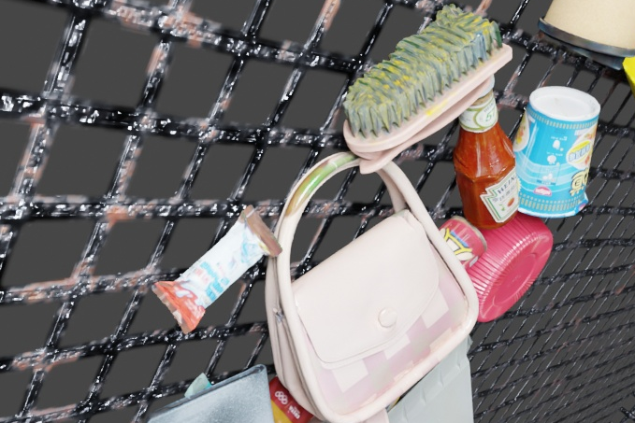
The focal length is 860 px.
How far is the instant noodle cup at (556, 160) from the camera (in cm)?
89.3
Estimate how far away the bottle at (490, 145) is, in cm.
81.1
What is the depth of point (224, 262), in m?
0.640
